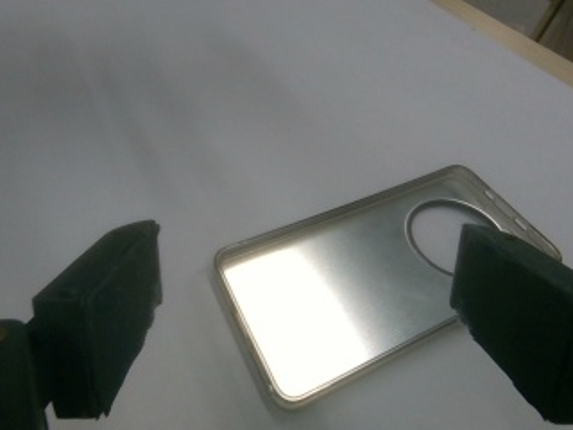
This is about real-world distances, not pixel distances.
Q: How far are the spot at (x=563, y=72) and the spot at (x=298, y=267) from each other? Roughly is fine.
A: 38 centimetres
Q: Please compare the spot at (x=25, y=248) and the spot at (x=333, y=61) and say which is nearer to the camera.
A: the spot at (x=25, y=248)
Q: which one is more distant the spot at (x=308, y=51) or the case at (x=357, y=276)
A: the spot at (x=308, y=51)
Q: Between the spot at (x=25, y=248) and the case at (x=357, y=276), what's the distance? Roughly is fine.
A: 16 centimetres
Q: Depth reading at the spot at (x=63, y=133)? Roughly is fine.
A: 24 centimetres
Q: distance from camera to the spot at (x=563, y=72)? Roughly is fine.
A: 40 centimetres
